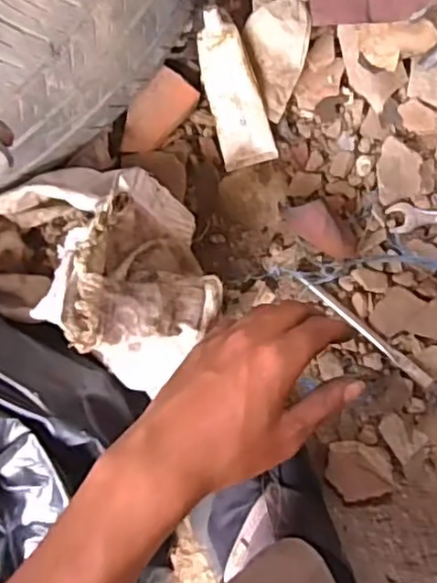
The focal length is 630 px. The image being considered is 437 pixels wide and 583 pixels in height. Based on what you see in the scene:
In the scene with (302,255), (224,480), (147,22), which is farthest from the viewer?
(302,255)

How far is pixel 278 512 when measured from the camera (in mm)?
501

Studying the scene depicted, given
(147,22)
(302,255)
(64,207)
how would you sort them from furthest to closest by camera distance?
(302,255) > (64,207) > (147,22)

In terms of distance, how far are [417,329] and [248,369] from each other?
224 millimetres

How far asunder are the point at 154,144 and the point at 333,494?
0.329 meters

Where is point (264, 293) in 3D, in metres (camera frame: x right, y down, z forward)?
(0.040, 0.000, 0.542)

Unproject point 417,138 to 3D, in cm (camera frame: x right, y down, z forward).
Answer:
(16.9, -13.0, 51.6)

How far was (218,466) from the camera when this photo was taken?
0.343 metres

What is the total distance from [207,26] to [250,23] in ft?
0.130

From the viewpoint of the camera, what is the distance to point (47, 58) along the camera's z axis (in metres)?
0.394

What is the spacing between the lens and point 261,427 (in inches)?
13.90

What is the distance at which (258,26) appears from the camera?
0.490 metres

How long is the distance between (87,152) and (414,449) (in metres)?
0.361

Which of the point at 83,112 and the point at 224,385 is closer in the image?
the point at 224,385

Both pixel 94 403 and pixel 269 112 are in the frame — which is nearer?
pixel 94 403

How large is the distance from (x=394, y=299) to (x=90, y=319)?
0.857 ft

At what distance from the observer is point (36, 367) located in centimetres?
44.3

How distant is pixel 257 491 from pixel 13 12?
0.380m

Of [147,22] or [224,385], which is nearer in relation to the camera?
[224,385]

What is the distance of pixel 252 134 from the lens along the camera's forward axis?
0.516 metres

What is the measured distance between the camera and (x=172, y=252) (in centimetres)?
48.0

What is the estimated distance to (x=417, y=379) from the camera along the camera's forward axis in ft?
1.709

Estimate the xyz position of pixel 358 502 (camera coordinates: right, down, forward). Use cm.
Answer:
(11.8, 17.3, 54.5)
